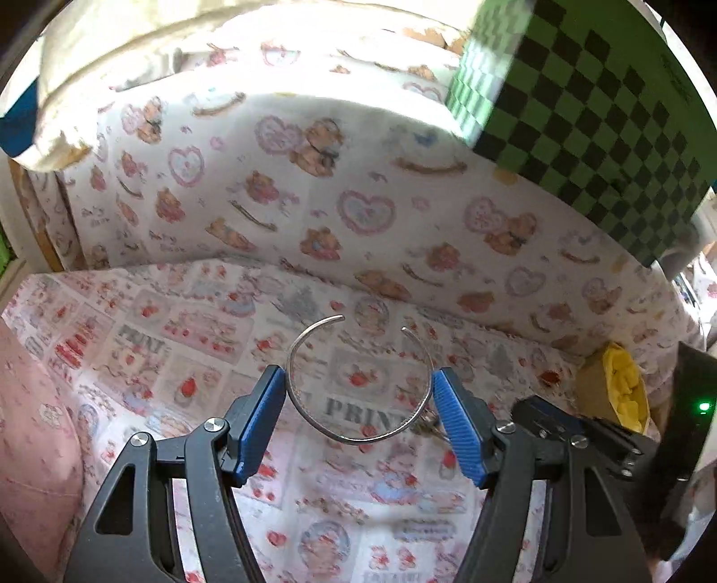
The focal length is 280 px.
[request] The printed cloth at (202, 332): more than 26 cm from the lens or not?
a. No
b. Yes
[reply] a. No
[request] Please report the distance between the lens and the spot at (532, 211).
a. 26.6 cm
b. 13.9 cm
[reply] b. 13.9 cm
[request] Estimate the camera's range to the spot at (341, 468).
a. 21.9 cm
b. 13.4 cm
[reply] b. 13.4 cm
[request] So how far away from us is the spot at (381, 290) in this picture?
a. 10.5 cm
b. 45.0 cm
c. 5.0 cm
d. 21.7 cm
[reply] d. 21.7 cm
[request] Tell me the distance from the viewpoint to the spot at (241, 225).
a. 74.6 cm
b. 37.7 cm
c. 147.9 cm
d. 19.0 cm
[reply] d. 19.0 cm
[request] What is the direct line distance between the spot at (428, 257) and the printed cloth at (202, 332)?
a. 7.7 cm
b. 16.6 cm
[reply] b. 16.6 cm
